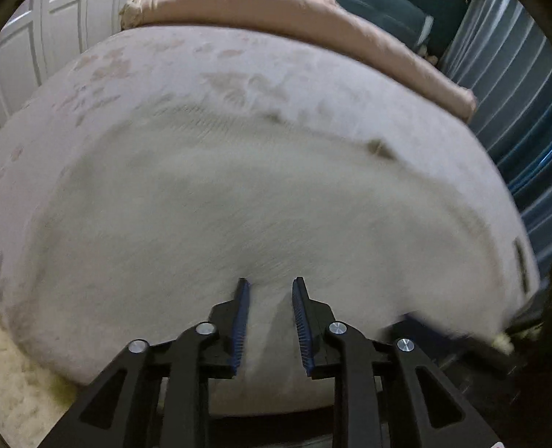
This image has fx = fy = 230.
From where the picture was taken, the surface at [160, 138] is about 18.0 centimeters away.
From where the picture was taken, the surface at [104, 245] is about 12.1 centimeters away.
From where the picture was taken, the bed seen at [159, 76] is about 25.9 centimeters away.
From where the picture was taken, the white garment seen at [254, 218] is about 15.8 centimeters away.
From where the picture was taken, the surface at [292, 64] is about 39.4 centimeters away.
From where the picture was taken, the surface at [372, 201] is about 19.5 centimeters away.
